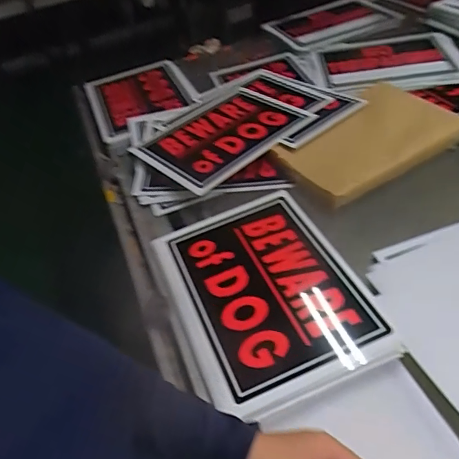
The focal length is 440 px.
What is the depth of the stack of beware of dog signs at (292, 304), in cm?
68.3
